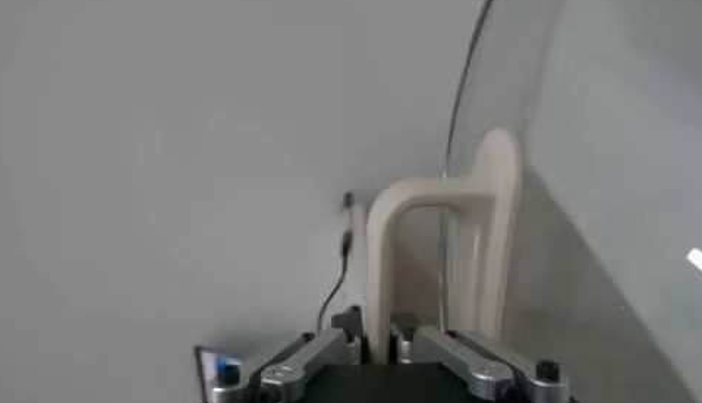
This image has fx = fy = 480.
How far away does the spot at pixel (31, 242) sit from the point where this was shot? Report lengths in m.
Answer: ~0.658 m
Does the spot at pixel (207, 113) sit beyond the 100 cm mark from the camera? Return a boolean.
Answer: false
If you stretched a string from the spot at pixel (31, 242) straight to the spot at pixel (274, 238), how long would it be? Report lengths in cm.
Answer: ~33.7 cm
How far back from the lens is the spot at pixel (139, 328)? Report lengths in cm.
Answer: ~75.9 cm
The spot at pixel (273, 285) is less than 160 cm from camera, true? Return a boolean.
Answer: true
